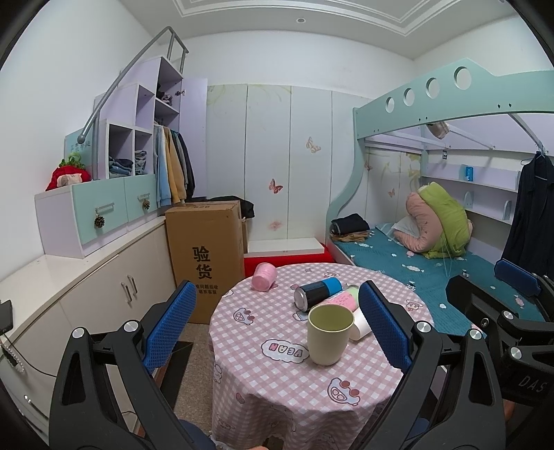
What's the camera depth reading for the round table at pixel (277, 391), in inches? Just the number.
Answer:
10.4
Tell me the distance from the viewpoint to the small pink cup at pixel (264, 276). Give it in inches. Just the number.
Answer:
22.5
Compared with the pale green cup at pixel (329, 335), is the spot at (236, 232) closer to the camera?
Answer:
nope
Guess how far the white paper cup at pixel (360, 327) is from the lens. Give it in inches. Just the number.
Answer:
14.0
What's the range from the camera to the black-and-blue can at pixel (317, 293), in inches? Just the number.
Answer:
18.7
Which is closer to where the photo was taken from, the red-based platform at pixel (285, 254) or the tall cardboard box at pixel (205, 256)?
Answer:
tall cardboard box
Give me the range from the camera to the spot at (132, 205). Give it in inches. Just the number.
Answer:
37.2
depth check: the spot at (310, 219) vs the spot at (121, 182), which is farther
Answer:
spot at (310, 219)
